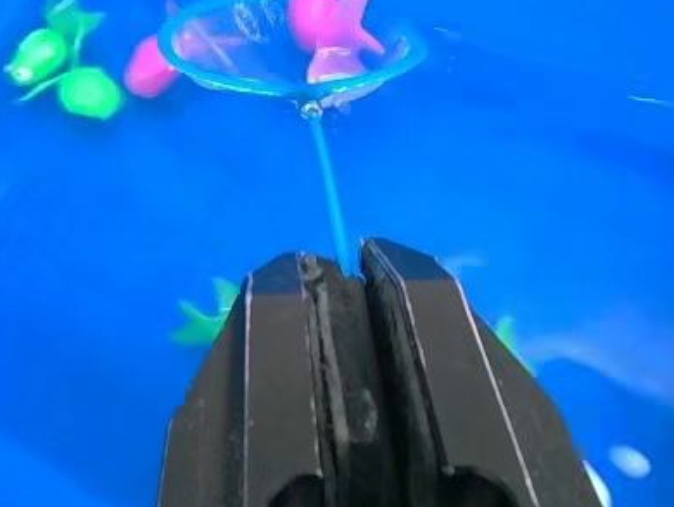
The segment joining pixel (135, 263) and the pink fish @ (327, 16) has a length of 9.0 centimeters.
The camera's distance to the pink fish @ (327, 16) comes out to 19.4 centimeters.
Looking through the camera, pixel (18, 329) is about 19.2 centimeters away.
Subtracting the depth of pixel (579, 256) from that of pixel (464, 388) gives -12.0 centimeters.
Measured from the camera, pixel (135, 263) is 19.5 centimeters away.
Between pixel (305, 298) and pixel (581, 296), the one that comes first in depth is pixel (305, 298).
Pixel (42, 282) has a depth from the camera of 19.8 centimeters.
